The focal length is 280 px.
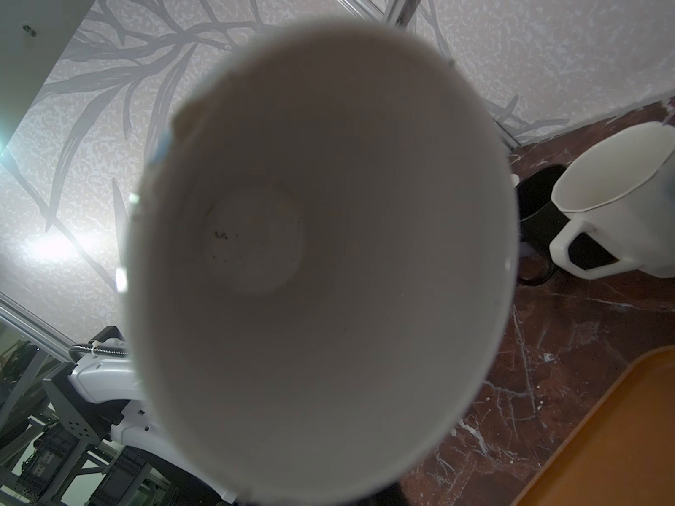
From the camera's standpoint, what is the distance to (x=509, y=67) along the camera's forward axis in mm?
563

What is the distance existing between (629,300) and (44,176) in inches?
40.97

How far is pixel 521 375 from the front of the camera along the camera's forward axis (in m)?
0.33

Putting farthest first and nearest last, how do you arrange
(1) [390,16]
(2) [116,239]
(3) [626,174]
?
(2) [116,239] > (1) [390,16] > (3) [626,174]

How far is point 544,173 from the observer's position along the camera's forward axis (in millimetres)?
362

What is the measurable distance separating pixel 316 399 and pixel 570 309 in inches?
14.34

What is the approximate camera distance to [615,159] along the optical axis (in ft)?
0.91

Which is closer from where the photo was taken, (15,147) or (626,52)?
(626,52)

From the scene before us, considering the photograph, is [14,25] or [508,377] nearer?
[508,377]

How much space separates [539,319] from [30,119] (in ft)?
3.41

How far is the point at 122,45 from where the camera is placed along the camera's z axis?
61.6 centimetres

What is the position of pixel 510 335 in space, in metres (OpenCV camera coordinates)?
(0.218, 0.099, 0.375)

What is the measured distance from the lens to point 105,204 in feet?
2.13

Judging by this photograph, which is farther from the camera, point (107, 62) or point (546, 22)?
point (107, 62)

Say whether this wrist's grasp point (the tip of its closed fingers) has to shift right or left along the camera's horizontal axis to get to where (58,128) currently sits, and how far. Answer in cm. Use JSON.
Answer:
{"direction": "left", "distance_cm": 63.6}

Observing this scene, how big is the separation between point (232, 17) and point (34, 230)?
2.165ft

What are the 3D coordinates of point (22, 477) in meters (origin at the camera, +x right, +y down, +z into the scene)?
(-2.117, 1.414, 1.778)

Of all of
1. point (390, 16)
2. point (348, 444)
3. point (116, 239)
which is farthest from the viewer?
point (116, 239)

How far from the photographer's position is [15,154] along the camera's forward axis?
614 millimetres

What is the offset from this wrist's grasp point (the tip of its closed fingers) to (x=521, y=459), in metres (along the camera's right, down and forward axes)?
(0.180, 0.132, 0.185)

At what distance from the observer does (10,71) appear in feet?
4.48

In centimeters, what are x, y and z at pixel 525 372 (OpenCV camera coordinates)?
(20.8, 12.4, 32.8)

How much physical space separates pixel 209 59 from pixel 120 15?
0.20 m

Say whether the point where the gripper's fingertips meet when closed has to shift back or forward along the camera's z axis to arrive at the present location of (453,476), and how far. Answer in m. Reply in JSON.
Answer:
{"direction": "forward", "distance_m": 0.229}

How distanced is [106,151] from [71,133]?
3.20 inches

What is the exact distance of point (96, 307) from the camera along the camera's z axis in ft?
2.21

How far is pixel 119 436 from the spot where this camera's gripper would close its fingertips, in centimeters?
42.4
